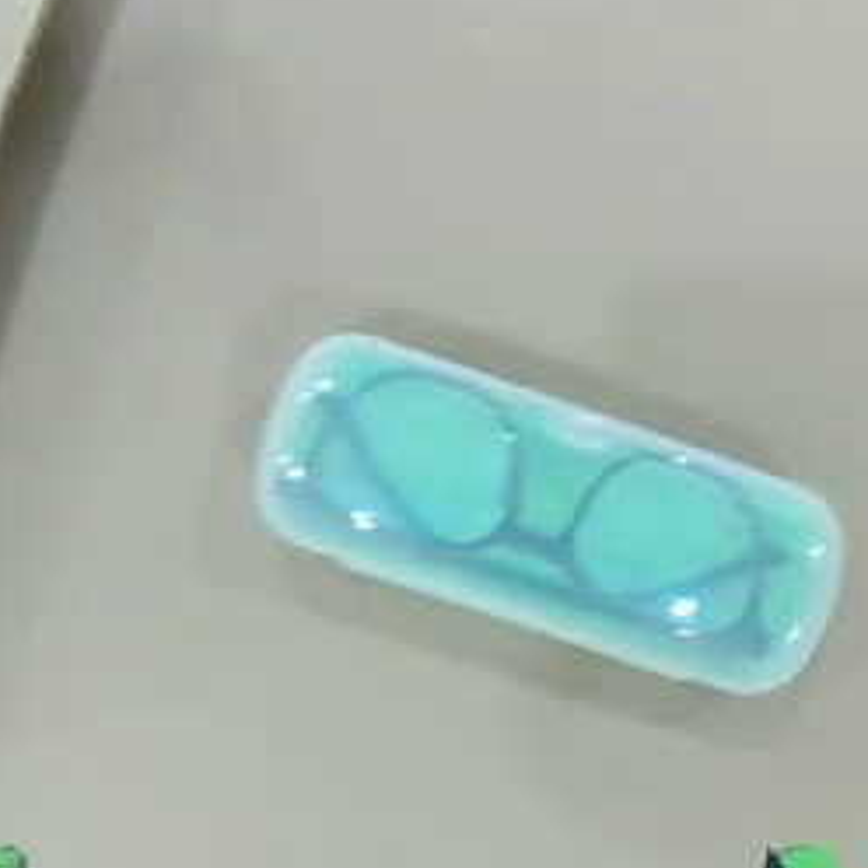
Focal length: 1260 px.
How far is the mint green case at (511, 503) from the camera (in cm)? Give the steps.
True span ≈ 16.2 cm
Edge pixels: (267, 421), (831, 611)
Apparent span = √((831 − 267)² + (611 − 421)²) = 595 px
Depth = focal length × true span / apparent span = 1260 × 16.2 / 595 = 34.3 cm
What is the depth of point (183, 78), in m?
0.353
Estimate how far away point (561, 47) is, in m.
0.355
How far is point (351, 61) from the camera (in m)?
0.354
